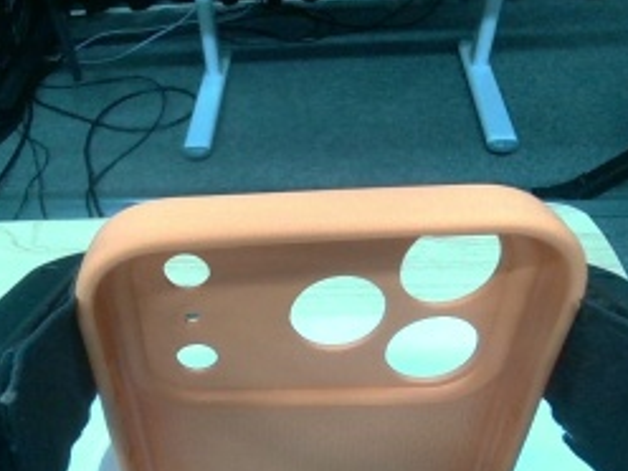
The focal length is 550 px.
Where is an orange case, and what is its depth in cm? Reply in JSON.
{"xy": [302, 454], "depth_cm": 10.5}
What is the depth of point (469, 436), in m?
0.099
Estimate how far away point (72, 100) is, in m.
1.612
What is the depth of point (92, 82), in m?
1.665
